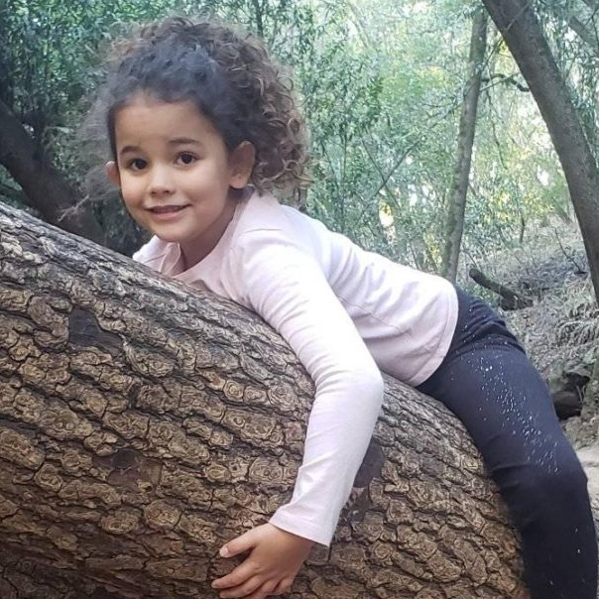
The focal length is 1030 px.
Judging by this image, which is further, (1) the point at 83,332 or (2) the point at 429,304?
(2) the point at 429,304

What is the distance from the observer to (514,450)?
174cm

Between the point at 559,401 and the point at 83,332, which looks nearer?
the point at 83,332

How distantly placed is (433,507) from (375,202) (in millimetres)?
12453

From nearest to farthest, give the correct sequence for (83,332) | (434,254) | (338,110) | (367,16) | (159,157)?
(83,332) < (159,157) < (338,110) < (434,254) < (367,16)

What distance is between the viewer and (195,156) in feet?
6.44

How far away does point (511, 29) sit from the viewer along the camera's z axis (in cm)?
1007

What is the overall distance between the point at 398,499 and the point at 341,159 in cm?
1008

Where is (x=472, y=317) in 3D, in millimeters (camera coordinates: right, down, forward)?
(349, 37, 2066)

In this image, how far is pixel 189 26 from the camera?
6.96ft

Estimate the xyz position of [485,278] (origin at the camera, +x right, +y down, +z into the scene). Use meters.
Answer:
(2.68, -0.30, 14.81)

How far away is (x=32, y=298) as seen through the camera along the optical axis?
135 cm

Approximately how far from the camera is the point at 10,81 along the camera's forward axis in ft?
21.9

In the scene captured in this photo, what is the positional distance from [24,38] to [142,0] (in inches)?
35.5

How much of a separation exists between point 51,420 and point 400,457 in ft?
1.92

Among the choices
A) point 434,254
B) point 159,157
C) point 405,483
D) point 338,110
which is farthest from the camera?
point 434,254

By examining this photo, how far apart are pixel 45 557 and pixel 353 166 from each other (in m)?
9.85

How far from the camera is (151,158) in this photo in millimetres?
1959

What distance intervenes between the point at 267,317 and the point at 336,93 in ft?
27.3

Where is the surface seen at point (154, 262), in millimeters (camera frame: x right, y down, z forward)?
(-301, -76, 2141)

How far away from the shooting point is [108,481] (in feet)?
4.49

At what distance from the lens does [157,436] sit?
1.40 m
